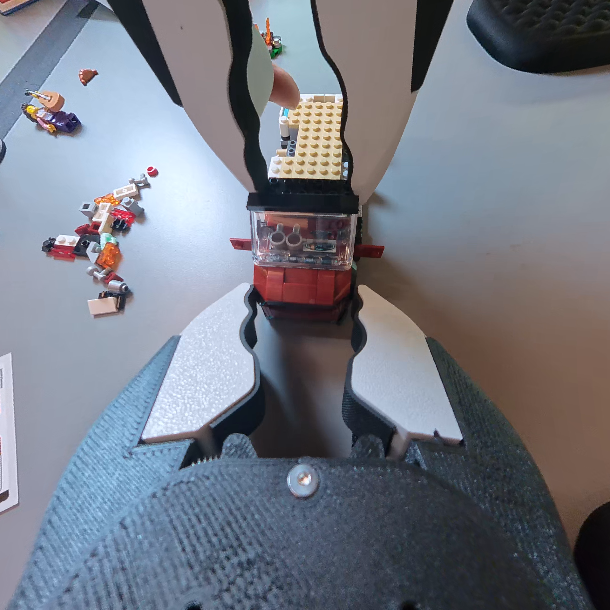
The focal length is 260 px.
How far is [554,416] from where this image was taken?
12.8 centimetres

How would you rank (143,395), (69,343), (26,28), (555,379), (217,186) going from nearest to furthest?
(143,395), (555,379), (69,343), (217,186), (26,28)

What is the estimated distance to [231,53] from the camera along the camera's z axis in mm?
84

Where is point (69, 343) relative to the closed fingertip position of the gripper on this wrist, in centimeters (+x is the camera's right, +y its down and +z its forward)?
(-14.3, 3.3, 1.2)

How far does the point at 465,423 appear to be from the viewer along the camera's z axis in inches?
2.54

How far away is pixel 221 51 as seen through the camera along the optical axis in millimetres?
84

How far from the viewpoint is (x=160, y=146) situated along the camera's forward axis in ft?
0.706

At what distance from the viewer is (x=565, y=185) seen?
178 mm

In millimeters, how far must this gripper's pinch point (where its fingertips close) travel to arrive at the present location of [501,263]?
125

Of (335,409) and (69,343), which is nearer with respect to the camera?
(335,409)

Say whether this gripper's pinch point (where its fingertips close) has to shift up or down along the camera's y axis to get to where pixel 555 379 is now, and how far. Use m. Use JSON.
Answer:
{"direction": "down", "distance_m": 0.048}

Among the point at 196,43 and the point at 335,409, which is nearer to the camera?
the point at 196,43

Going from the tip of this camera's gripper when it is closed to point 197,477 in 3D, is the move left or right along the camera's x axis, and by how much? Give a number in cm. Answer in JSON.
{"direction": "left", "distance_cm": 2.0}

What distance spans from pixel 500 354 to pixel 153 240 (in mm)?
230

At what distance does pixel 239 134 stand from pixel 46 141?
0.801 ft

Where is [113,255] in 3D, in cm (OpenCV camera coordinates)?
(-13.1, -3.4, 17.5)

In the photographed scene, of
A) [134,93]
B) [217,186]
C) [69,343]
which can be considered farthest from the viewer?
[134,93]

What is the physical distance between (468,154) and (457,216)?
0.061 metres

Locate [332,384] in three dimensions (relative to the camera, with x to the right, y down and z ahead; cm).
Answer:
(1.5, 4.4, 14.0)

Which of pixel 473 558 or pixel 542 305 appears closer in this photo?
pixel 473 558

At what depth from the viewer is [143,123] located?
22.7 centimetres

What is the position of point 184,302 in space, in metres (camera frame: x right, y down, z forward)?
(-0.077, -0.001, 0.162)

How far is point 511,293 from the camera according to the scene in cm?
15.3

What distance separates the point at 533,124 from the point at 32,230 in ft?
1.279

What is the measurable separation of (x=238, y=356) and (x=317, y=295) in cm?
5.1

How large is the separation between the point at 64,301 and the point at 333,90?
0.271 meters

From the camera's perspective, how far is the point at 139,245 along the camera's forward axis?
18.0 centimetres
